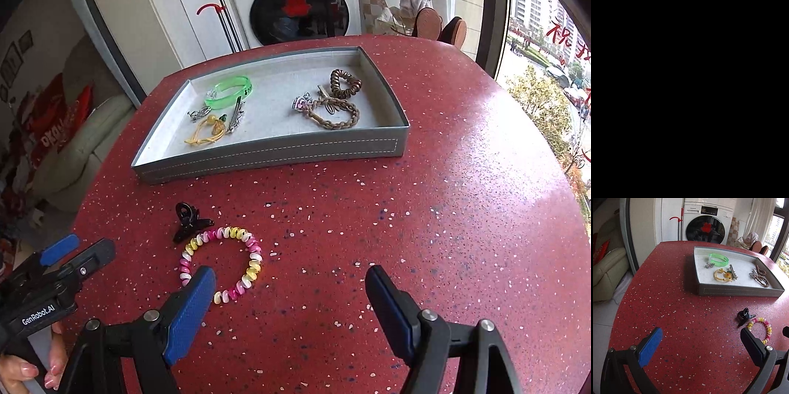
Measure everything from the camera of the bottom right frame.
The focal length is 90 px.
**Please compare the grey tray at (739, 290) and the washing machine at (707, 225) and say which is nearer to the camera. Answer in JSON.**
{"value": "grey tray"}

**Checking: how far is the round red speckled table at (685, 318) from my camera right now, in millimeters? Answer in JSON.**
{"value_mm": 169}

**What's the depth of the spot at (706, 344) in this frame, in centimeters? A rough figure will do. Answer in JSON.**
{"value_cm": 14}

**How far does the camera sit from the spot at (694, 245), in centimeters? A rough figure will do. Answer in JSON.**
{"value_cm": 41}

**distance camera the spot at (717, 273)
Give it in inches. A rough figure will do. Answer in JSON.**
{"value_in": 10}

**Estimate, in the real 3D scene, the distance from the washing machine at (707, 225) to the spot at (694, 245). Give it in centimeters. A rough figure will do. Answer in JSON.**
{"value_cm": 80}

